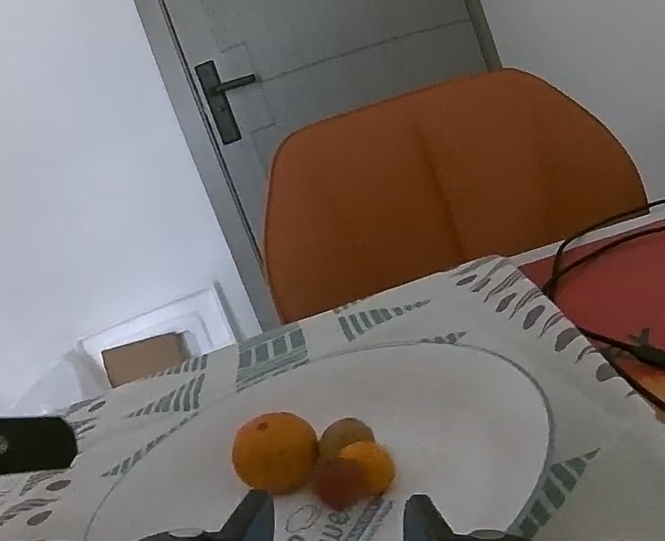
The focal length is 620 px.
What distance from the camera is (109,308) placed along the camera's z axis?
178.6 cm

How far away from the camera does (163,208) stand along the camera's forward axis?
5.695 feet

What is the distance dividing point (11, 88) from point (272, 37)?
781 mm

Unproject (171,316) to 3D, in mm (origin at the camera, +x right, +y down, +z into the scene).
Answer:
(-469, 127, 1781)

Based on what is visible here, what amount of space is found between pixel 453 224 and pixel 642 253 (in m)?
0.364

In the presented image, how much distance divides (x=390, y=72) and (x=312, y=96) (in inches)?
9.01

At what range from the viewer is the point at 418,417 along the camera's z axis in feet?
0.979

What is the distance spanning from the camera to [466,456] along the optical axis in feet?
0.849

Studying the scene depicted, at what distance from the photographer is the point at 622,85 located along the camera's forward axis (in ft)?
3.666

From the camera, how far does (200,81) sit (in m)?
1.658

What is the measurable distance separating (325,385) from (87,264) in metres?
1.591

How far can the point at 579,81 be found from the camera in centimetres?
128.5

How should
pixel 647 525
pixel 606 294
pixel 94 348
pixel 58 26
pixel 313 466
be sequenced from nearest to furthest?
1. pixel 647 525
2. pixel 313 466
3. pixel 606 294
4. pixel 58 26
5. pixel 94 348

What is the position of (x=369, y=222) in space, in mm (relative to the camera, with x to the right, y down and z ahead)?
(46, -61, 778)

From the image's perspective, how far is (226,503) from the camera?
296 millimetres

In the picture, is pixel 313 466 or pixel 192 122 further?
pixel 192 122

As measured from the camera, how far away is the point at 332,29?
1654 millimetres

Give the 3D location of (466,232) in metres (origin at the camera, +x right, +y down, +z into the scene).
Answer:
(0.174, -0.052, 0.804)

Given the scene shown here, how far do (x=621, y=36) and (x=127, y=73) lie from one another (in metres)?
1.272

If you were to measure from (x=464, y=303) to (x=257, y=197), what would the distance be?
4.384 ft

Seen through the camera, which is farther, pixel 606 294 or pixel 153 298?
pixel 153 298

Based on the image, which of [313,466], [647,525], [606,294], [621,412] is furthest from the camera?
[606,294]

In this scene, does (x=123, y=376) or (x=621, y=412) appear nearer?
(x=621, y=412)
